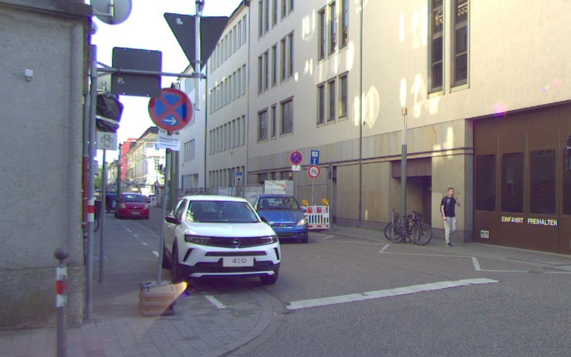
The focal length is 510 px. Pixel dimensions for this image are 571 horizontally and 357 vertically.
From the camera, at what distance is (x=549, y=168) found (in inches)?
475

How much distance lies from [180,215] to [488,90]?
1087 centimetres

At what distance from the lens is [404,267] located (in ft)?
33.0

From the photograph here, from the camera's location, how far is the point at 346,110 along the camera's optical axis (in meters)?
25.0

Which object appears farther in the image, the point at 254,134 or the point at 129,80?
the point at 254,134

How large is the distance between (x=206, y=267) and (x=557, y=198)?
10274 millimetres

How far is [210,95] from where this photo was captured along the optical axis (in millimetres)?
53593

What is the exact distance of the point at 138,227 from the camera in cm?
2185

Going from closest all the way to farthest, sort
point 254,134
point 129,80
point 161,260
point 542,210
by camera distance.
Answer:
point 129,80 → point 161,260 → point 542,210 → point 254,134

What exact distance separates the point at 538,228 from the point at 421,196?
7814 millimetres

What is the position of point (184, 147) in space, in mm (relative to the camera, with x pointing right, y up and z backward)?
(-12555, 3778, -67835)

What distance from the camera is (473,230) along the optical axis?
55.2 feet

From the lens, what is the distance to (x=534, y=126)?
14.3 meters

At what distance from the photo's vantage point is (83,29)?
7.20 meters

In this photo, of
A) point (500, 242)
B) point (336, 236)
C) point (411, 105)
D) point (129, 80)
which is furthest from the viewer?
point (411, 105)

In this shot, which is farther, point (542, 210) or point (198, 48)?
point (542, 210)

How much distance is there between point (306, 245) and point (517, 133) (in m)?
7.34

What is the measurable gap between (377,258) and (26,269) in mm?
7102

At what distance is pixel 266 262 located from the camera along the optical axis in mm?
8663

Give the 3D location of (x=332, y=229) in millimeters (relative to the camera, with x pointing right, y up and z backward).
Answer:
(1953, -2033, -21094)

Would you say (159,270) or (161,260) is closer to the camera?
(159,270)

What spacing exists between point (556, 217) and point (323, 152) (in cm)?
1536

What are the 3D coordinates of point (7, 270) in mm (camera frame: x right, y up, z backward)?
(-3032, -986, -6239)
